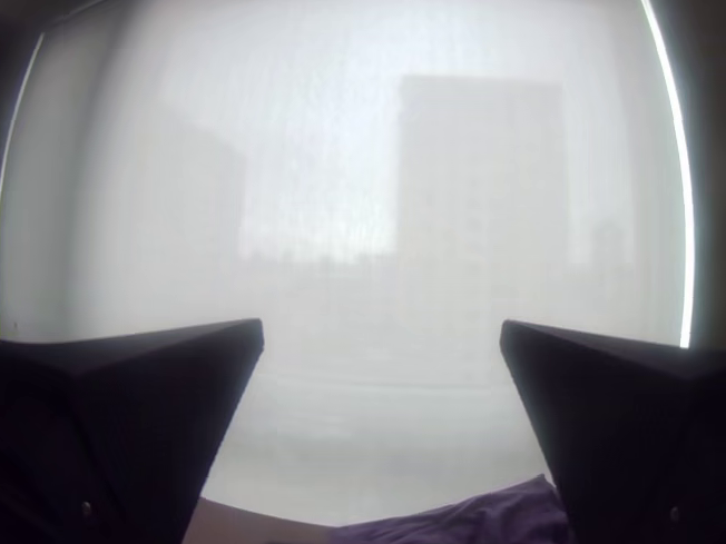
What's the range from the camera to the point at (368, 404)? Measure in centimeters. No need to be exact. 65 cm.
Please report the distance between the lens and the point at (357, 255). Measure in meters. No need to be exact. 0.65 m.
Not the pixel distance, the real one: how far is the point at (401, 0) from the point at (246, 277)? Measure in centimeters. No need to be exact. 63 cm.
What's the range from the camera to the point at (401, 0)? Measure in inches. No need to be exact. 25 in.
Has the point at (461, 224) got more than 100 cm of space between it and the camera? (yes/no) No.
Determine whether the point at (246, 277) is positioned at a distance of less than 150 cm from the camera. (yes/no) Yes.
